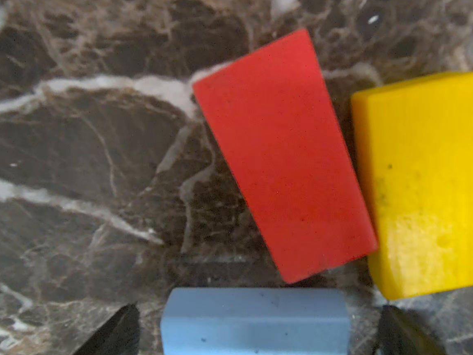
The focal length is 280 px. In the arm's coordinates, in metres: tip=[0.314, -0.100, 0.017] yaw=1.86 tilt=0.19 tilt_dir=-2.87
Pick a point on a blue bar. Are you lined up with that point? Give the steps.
Blue bar: at (253, 339)
Spot straight below the gripper: (259, 320)
Error right in the picture ≈ -0.002 m
Error up in the picture ≈ 0.001 m
Picture right, in the arm's axes = (cos(yaw), sin(yaw)) = (cos(1.86), sin(1.86)) = (-0.285, 0.958)
Picture up, in the arm's axes = (-sin(yaw), cos(yaw)) = (-0.958, -0.285)
Move = error right × picture right + error up × picture up = -0.002 × (-0.285, 0.958) + 0.001 × (-0.958, -0.285) = (0.000, -0.002) m
New position = tip + move = (0.314, -0.100) + (0.000, -0.002) = (0.314, -0.102) m
Length of the move = √(0.000² + (-0.002)²) = 0.002 m
Lined up (within 0.02 m)? 0.002 < 0.02, so yes
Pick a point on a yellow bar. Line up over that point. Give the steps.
Yellow bar: at (421, 184)
Spot straight below the gripper: (259, 320)
Error right in the picture ≈ 0.043 m
Error up in the picture ≈ 0.050 m
Picture right, in the arm's axes = (cos(yaw), sin(yaw)) = (cos(1.86), sin(1.86)) = (-0.285, 0.958)
Picture up, in the arm's axes = (-sin(yaw), cos(yaw)) = (-0.958, -0.285)
Move = error right × picture right + error up × picture up = 0.043 × (-0.285, 0.958) + 0.050 × (-0.958, -0.285) = (-0.060, 0.027) m
New position = tip + move = (0.314, -0.100) + (-0.060, 0.027) = (0.254, -0.073) m
Length of the move = √((-0.060)² + 0.027²) = 0.066 m
Lined up already (within 0.02 m)? 0.066 ≥ 0.02, so no
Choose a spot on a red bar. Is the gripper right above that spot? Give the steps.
Red bar: at (283, 154)
Spot straight below the gripper: (259, 320)
Error right in the picture ≈ 0.006 m
Error up in the picture ≈ 0.058 m
Picture right, in the arm's axes = (cos(yaw), sin(yaw)) = (cos(1.86), sin(1.86)) = (-0.285, 0.958)
Picture up, in the arm's axes = (-sin(yaw), cos(yaw)) = (-0.958, -0.285)
Move = error right × picture right + error up × picture up = 0.006 × (-0.285, 0.958) + 0.058 × (-0.958, -0.285) = (-0.057, -0.011) m
New position = tip + move = (0.314, -0.100) + (-0.057, -0.011) = (0.257, -0.111) m
Length of the move = √((-0.057)² + (-0.011)²) = 0.058 m
Lined up (within 0.02 m)? 0.058 ≥ 0.02, so no
